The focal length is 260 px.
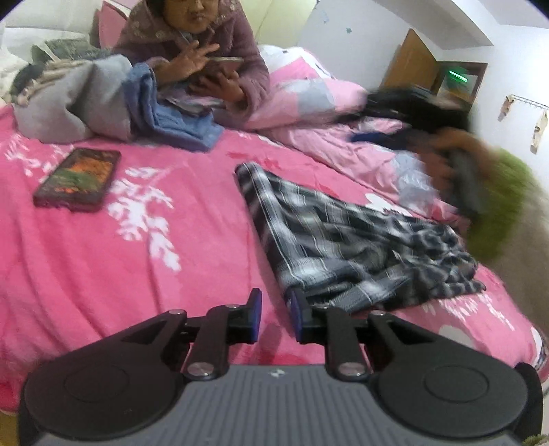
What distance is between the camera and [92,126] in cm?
30.2

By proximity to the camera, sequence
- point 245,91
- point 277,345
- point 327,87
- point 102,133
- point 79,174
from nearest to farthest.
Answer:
1. point 277,345
2. point 79,174
3. point 102,133
4. point 245,91
5. point 327,87

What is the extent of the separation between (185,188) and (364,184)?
1.936 feet

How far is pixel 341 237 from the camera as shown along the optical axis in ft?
1.076

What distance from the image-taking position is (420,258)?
0.379 meters

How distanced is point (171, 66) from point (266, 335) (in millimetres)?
528

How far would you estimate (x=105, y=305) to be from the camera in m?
0.125

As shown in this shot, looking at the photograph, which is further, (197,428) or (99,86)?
(99,86)

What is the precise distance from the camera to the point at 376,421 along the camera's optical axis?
42mm

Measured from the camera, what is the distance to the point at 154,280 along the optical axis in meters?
0.157

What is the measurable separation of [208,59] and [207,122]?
14.5cm

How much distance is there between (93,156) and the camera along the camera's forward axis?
254 millimetres

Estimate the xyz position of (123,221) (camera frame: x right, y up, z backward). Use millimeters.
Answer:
(-132, 12, -192)

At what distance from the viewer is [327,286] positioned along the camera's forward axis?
0.209 m

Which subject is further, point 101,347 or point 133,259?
point 133,259

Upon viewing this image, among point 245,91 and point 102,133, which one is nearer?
point 102,133

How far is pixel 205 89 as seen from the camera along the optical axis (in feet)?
1.730

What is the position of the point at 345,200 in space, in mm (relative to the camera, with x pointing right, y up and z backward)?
(152, 78, -552)

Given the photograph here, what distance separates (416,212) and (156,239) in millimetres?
794

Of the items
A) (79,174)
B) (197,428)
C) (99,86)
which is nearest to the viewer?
(197,428)

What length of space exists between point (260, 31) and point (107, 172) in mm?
2187

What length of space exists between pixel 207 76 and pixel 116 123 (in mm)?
272

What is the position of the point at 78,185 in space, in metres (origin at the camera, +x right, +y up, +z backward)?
(-0.195, 0.049, -0.193)
